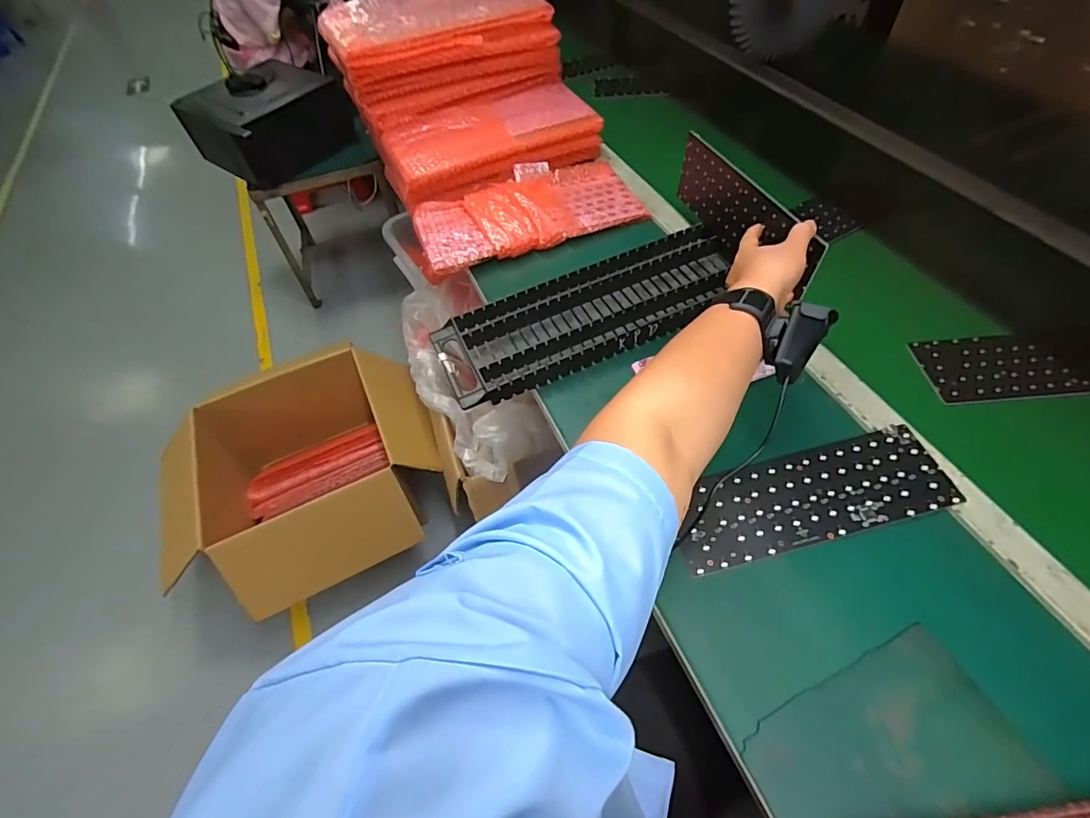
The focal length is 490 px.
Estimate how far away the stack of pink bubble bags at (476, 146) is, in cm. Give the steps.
Endpoints: (384, 173), (595, 111)
Real size ≈ 37.9 cm
Apparent size = √((595 - 384)² + (173 - 111)²) = 220 px
Distance from the camera = focal length · real size / apparent size = 490 · 37.9 / 220 = 84.4 cm
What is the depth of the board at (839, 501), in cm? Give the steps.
Endpoints: (681, 551), (948, 476)
Real size ≈ 27.6 cm
Apparent size = √((948 - 681)² + (551 - 476)²) = 277 px
Distance from the camera = focal length · real size / apparent size = 490 · 27.6 / 277 = 48.8 cm
